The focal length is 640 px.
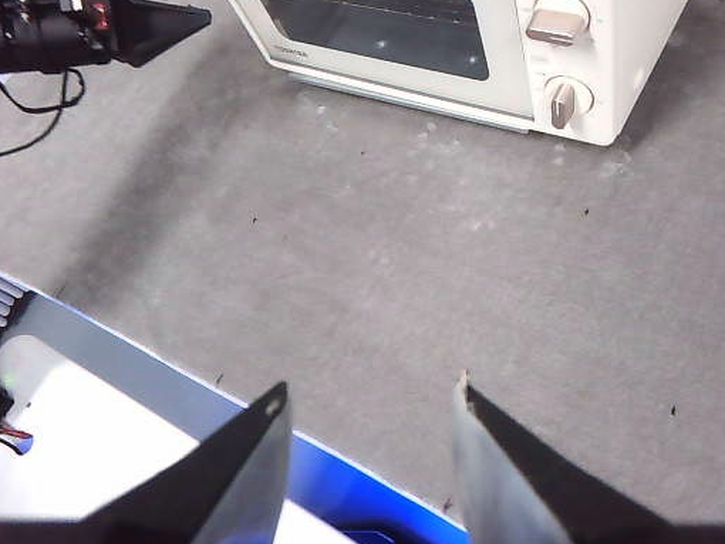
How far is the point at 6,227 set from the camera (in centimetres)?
72.0

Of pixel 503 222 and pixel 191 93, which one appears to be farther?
pixel 191 93

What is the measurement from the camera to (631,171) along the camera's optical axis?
50.6 centimetres

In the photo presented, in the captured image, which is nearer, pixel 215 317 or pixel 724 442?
pixel 724 442

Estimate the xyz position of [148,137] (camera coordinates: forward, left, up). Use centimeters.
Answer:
(71.5, 23.6, 14.9)

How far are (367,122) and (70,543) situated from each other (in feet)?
1.944

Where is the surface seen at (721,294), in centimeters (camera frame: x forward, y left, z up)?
(44.1, -24.8, -1.6)

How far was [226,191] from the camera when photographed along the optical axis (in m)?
0.641

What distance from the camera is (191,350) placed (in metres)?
0.565

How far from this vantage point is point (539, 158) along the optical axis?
1.772 ft

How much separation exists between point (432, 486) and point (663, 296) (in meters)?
0.211

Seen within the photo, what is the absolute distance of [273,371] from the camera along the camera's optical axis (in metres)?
0.529

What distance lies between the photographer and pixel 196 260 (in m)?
0.611

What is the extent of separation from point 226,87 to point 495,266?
0.384 metres

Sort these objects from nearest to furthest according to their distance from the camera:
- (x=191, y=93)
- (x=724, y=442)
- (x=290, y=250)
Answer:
(x=724, y=442) < (x=290, y=250) < (x=191, y=93)

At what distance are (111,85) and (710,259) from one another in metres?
0.673

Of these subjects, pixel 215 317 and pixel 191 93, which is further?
pixel 191 93

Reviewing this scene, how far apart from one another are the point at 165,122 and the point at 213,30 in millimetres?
138

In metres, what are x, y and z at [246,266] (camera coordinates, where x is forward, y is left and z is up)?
(0.589, 0.106, 0.005)

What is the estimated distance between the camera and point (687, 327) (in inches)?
17.25

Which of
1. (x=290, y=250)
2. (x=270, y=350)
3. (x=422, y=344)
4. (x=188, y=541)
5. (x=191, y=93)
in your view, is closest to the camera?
(x=188, y=541)

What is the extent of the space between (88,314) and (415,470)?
1.175 feet

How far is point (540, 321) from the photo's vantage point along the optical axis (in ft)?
1.555
